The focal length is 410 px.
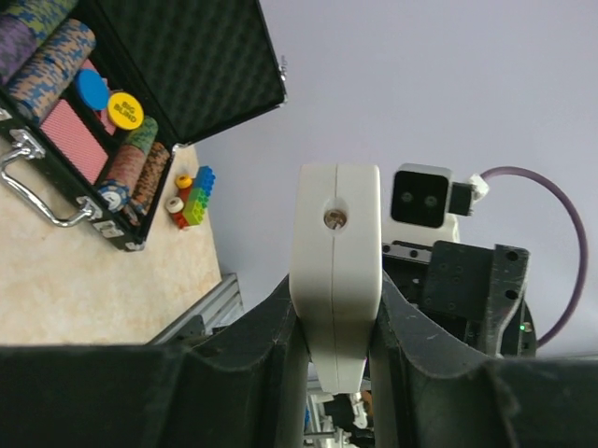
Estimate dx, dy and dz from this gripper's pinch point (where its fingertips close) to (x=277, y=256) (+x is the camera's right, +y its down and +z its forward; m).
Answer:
(-0.061, 0.055, 0.796)

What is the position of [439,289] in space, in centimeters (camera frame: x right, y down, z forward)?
(9.1, 4.3, 25.4)

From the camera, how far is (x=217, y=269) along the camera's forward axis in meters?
0.886

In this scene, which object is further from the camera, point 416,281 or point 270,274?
point 270,274

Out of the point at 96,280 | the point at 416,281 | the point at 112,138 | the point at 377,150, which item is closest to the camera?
the point at 416,281

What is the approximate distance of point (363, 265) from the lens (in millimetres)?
89

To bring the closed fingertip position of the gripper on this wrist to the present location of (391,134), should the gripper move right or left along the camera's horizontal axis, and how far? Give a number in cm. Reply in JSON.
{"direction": "right", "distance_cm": 18.2}

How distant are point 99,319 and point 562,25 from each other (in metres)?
0.940

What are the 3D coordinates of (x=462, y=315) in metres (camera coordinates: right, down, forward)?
(0.102, 0.057, 0.242)

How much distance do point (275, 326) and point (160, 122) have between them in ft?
2.040

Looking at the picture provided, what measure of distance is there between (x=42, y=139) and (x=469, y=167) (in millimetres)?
735

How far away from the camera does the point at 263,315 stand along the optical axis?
104 millimetres

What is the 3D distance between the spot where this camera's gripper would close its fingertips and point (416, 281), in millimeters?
147

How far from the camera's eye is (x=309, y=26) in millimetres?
830

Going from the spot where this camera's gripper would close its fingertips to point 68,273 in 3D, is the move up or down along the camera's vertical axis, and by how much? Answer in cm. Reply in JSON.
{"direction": "down", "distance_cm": 3.7}

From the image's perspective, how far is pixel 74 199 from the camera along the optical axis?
1.588ft

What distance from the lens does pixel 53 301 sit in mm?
462

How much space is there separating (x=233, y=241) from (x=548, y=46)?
0.781m

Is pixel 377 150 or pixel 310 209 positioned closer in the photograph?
pixel 310 209

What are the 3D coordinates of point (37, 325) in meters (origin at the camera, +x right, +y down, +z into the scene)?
(-0.267, 0.105, 0.439)

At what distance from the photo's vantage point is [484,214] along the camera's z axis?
841mm

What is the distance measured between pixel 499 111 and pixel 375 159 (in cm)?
27.2

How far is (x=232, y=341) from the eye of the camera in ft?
0.286

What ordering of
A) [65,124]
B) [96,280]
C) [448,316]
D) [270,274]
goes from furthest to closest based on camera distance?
[270,274] > [96,280] > [65,124] > [448,316]

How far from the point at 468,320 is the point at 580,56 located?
77.9 centimetres

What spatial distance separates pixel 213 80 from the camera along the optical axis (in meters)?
0.652

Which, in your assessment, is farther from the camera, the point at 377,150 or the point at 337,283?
the point at 377,150
